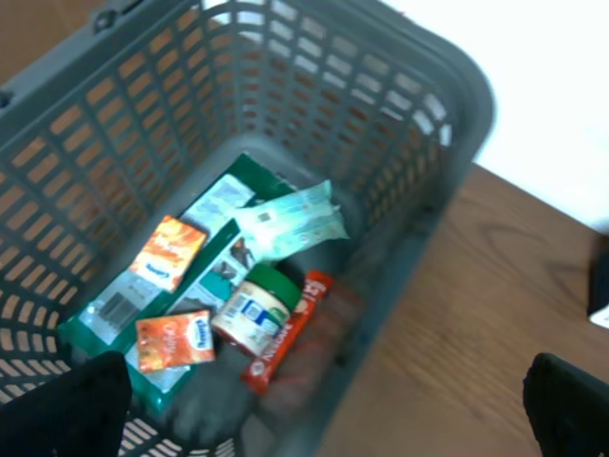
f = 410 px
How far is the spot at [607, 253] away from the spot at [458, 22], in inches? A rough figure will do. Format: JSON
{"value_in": 15}
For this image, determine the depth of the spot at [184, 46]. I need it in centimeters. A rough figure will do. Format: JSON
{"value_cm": 40}
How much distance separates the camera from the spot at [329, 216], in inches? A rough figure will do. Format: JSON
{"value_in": 21}
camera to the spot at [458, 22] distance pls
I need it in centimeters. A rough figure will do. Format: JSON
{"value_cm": 49}
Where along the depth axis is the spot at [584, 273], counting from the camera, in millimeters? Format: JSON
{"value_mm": 596}
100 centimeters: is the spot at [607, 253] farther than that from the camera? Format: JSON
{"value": false}
